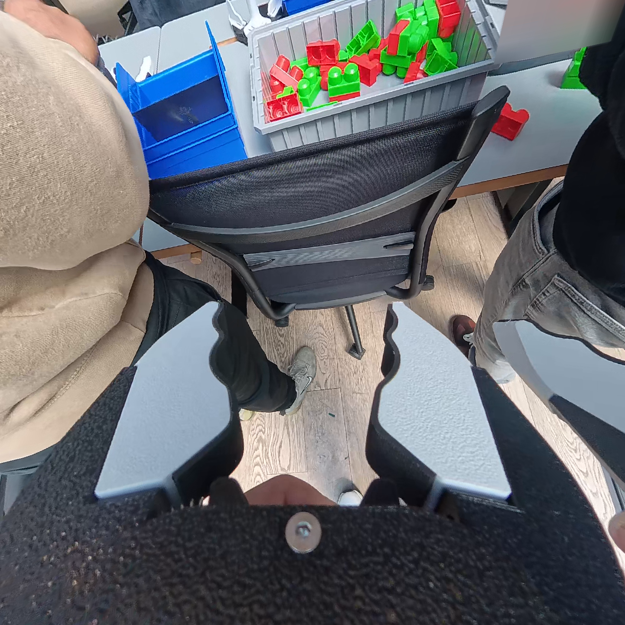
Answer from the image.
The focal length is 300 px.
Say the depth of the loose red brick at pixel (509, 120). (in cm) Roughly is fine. about 53 centimetres
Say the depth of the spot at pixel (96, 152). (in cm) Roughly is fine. about 19 centimetres
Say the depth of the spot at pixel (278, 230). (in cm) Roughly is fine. about 39 centimetres
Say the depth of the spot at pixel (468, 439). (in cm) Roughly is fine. about 7 centimetres
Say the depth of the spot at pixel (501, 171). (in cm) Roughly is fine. about 54 centimetres
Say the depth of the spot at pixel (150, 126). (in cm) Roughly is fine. about 65 centimetres
